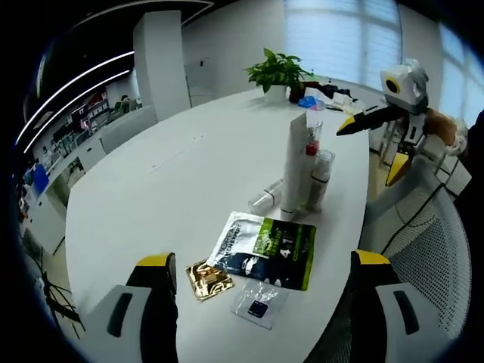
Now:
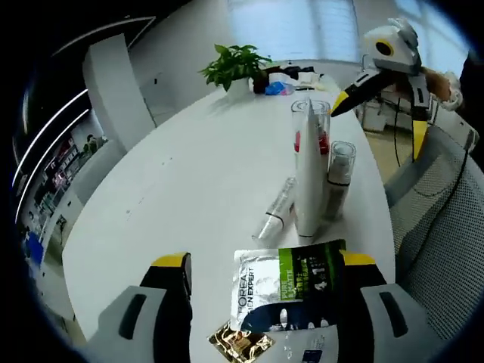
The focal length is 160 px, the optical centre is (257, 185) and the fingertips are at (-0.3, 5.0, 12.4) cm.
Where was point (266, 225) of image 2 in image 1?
[261, 198]
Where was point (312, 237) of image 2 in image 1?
[290, 214]
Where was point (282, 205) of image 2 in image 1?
[278, 188]
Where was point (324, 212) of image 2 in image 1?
[306, 202]
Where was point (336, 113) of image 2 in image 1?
[342, 133]
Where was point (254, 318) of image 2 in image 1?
[227, 260]
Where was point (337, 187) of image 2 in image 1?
[318, 183]
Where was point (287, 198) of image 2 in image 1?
[283, 185]
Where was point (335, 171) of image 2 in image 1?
[318, 170]
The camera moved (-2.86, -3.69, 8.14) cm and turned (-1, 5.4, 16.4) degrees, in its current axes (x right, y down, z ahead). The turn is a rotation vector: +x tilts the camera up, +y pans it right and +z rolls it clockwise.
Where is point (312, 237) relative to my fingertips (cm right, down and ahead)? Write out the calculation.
In image 1: (290, 214)
Lens distortion: too large to triangulate
Estimated depth ≈ 18.8 cm
Right of the camera ≈ 7.0 cm
Down from the camera ≈ 6.5 cm
From the fingertips = (right, down, depth) − fingertips = (7.0, 6.5, 18.8) − (-0.3, 5.0, 12.4) = (7.3, 1.5, 6.4) cm
Is that point where the fingertips would close? no
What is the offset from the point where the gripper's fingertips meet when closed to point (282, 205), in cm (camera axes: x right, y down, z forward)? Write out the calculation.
In image 1: (278, 188)
Lens distortion: small
With the camera's turn undone = (278, 188) rotated by (1, -5.4, -16.4) degrees = (263, 181)
Shift in y = 181 − 205 = -24 px
Pixels from centre = 181 − 185 = -4 px
Depth = (focal length × move down − pixels from centre × move ahead) ÷ shift = (160 × (-3.69) − (-4) × 8.14) ÷ (-24) = (-590.4 − (-32.56)) ÷ (-24) = -557.84 ÷ (-24) = 23.2 cm
Right of the camera = (x − centre x) × depth ÷ focal length = (282 − 257) × 23.2 ÷ 160 = 3.6 cm
Down from the camera = (y − centre y) × depth ÷ focal length = (205 − 185) × 23.2 ÷ 160 = 2.9 cm
From the fingertips = (right, down, depth) − fingertips = (3.6, 2.9, 23.2) − (-0.3, 5.0, 12.4) = (3.9, -2.1, 10.8) cm
Is that point where the fingertips would close? no
